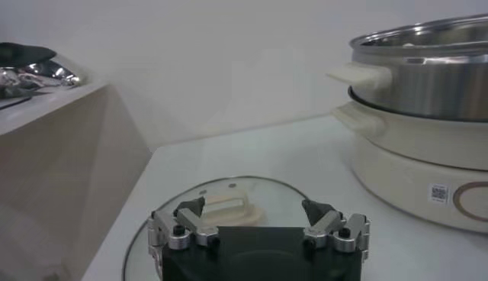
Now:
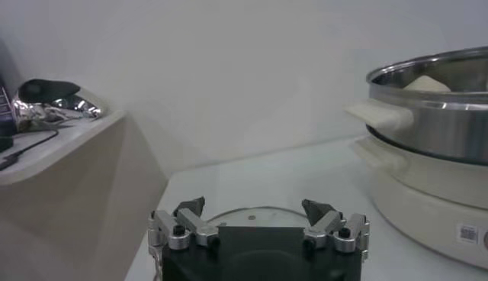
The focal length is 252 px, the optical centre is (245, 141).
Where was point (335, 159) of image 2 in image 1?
[319, 133]
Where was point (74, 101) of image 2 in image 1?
[50, 68]
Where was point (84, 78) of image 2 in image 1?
[61, 44]
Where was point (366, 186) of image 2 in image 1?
[347, 158]
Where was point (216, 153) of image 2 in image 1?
[200, 127]
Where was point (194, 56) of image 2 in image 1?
[178, 25]
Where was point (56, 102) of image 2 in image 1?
[31, 68]
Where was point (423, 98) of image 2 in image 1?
[402, 55]
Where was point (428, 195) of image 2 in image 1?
[405, 157]
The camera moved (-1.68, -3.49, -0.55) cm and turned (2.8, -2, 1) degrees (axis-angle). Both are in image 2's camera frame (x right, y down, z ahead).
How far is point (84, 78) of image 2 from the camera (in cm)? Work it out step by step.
Same point in image 1: (61, 44)
Lens distortion: small
Corrected for the turn = (61, 44) rotated by (-2.8, 2, -1) degrees = (76, 63)
Disparity in y = 63 − 78 = -15 px
Pixels from centre = 63 − 141 = -78 px
Depth = (focal length × move down − pixels from centre × move ahead) ÷ disparity = (252 × (-3.49) − (-78) × (-0.55)) ÷ (-15) = (-879.48 − 42.9) ÷ (-15) = -922.38 ÷ (-15) = 61.5 cm
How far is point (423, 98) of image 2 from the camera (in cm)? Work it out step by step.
Same point in image 1: (402, 55)
Lens distortion: small
Corrected for the turn = (402, 55) rotated by (-2.8, 2, -1) degrees = (410, 64)
Disparity in y = 64 − 98 = -34 px
Pixels from centre = 64 − 141 = -77 px
Depth = (focal length × move down − pixels from centre × move ahead) ÷ disparity = (252 × (-3.49) − (-77) × (-0.55)) ÷ (-34) = (-879.48 − 42.35) ÷ (-34) = -921.83 ÷ (-34) = 27.1 cm
